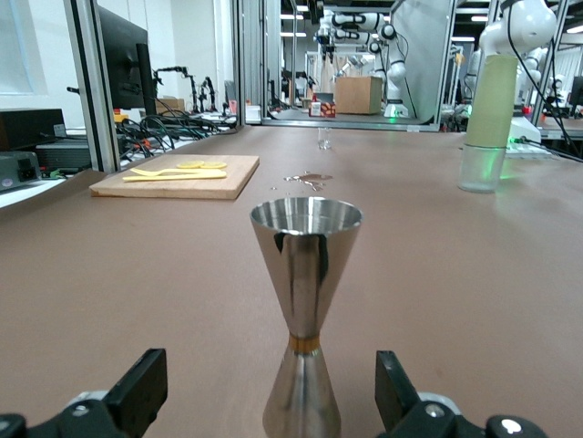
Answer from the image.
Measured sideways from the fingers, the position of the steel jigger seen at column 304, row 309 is 1.4 cm right.
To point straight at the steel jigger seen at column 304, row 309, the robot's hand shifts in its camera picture up.
